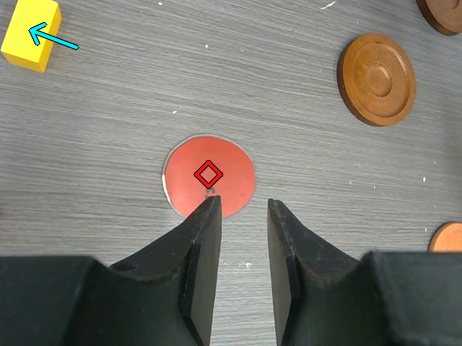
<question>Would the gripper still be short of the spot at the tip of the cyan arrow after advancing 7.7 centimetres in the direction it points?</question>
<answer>Yes.</answer>
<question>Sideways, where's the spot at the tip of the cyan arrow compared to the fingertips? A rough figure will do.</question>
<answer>Left 16 centimetres.</answer>
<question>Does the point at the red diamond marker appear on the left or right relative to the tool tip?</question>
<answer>Left.</answer>
